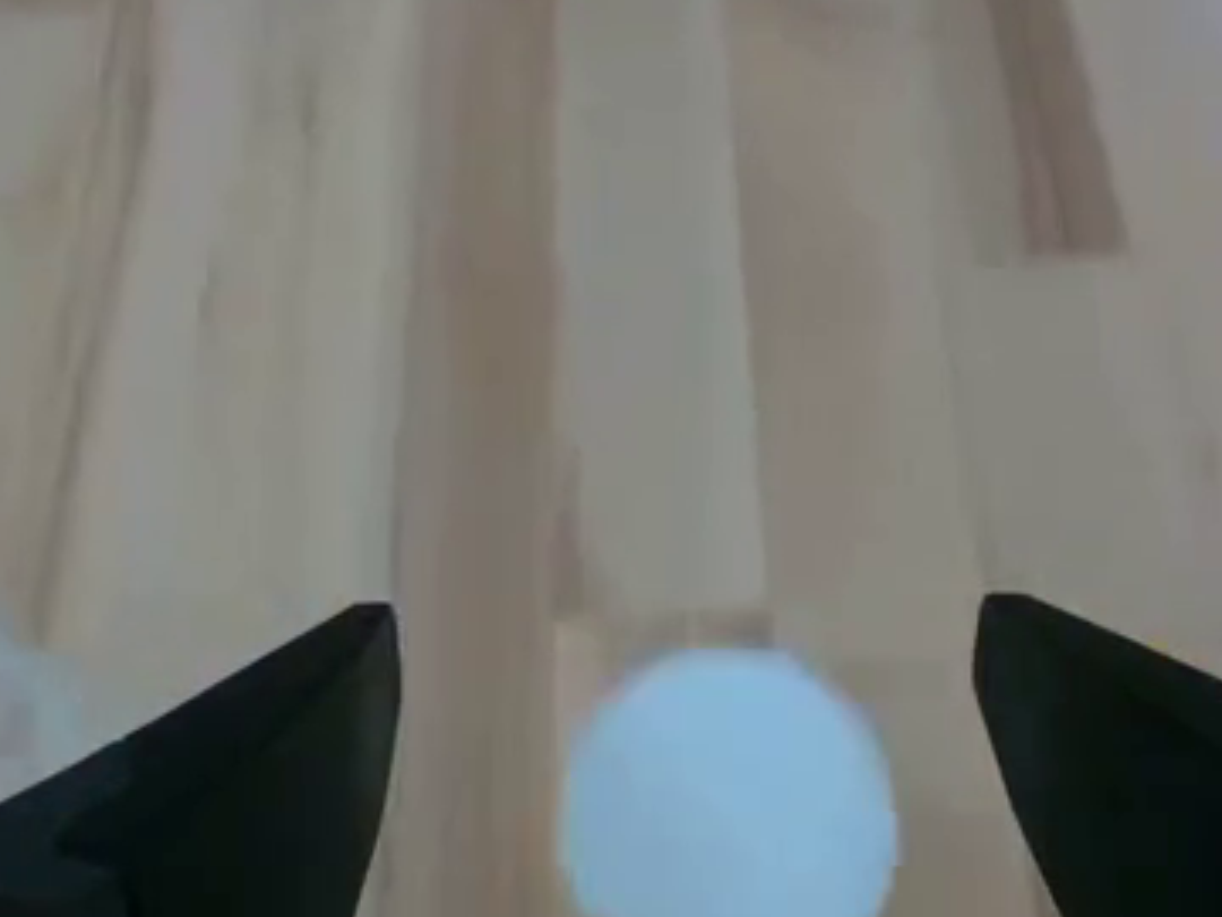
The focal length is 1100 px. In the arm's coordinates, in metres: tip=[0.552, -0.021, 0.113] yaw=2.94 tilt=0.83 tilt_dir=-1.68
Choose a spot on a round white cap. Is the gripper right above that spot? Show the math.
Round white cap: pixel (731, 820)
Where the gripper would land: (691, 749)
Offset right in the image ≈ 0.005 m
Offset up in the image ≈ -0.009 m
Image right, in the arm's axes = (cos(yaw), sin(yaw)) = (cos(2.94), sin(2.94)) = (-0.980, 0.200)
Image up, in the arm's axes = (-sin(yaw), cos(yaw)) = (-0.200, -0.980)
Move = offset right · image right + offset up · image up = 0.005 · (-0.980, 0.200) + (-0.009) · (-0.200, -0.980) = (-0.003, 0.010) m
New position = tip + move = (0.552, -0.021) + (-0.003, 0.010) = (0.549, -0.011) m
Distance to move = √((-0.003)² + 0.010²) = 0.010 m
Lined up (within 0.02 m)? 0.010 < 0.02, so yes
